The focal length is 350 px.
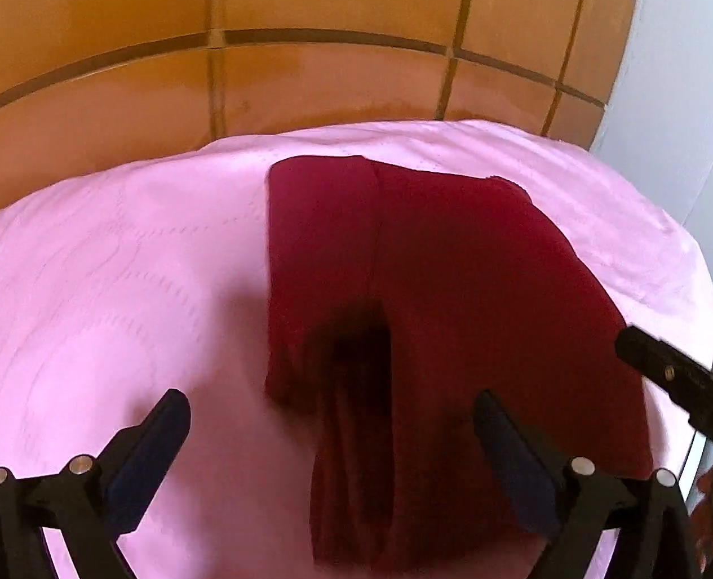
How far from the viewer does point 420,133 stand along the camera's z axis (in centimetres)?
46.2

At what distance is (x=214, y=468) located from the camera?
135 millimetres

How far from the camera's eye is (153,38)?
25.0cm

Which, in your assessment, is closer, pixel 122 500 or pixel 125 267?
pixel 122 500

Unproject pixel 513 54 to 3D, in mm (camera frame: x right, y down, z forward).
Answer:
(311, -449, 504)

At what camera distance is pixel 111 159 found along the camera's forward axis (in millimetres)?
318

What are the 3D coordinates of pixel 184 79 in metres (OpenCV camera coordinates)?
(-0.192, -0.244, 0.307)

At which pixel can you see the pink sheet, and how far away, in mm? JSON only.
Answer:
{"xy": [48, 315], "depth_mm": 168}

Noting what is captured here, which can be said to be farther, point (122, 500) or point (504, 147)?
point (504, 147)

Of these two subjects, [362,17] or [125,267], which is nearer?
[125,267]

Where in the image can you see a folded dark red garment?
(442, 286)

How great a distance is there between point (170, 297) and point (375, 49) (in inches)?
16.68

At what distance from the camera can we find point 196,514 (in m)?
0.118

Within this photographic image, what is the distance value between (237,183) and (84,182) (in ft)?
0.626

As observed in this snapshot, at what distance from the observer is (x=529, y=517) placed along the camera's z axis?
2.57 inches

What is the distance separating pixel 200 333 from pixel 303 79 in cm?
36.2

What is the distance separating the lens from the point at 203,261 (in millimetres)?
224

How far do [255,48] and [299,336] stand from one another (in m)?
0.368

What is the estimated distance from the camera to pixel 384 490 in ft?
0.364
